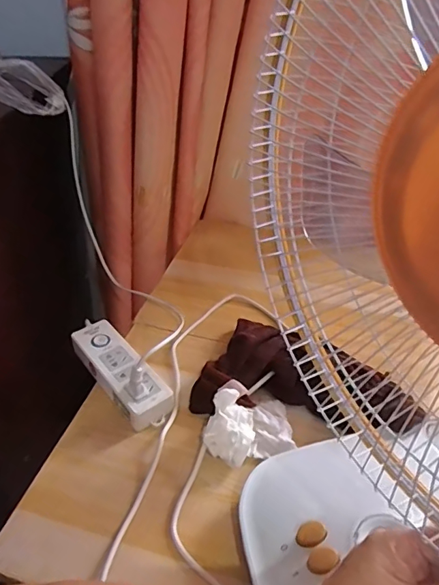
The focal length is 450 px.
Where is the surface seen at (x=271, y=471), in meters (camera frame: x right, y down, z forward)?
(0.049, 0.173, 0.450)

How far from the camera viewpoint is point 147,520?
447 mm

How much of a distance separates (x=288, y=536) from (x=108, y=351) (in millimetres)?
307

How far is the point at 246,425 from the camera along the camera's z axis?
0.511 m

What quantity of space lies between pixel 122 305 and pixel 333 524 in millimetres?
551

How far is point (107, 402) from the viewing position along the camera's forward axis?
564 mm

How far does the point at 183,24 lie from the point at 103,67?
13.2 cm

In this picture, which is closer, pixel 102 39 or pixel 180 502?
pixel 180 502

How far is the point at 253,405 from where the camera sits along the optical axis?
0.546 m

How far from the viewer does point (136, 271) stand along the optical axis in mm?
801

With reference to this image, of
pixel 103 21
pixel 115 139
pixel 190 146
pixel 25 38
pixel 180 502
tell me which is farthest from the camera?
pixel 25 38

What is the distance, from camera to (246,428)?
1.666 ft

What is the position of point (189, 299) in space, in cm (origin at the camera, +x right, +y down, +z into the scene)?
(-5.4, 1.2, 76.3)

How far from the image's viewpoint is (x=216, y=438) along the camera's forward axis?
488 mm

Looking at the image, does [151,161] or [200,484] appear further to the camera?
[151,161]

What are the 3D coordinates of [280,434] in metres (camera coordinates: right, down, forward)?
(0.066, 0.159, 0.519)

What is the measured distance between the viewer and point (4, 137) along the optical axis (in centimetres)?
51.5

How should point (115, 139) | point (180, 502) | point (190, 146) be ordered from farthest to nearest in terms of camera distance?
1. point (190, 146)
2. point (115, 139)
3. point (180, 502)

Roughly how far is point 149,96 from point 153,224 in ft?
0.676

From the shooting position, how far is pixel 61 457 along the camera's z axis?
0.489 m

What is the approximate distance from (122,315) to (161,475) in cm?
41.4

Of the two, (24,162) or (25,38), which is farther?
(25,38)

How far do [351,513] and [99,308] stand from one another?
83.7 centimetres
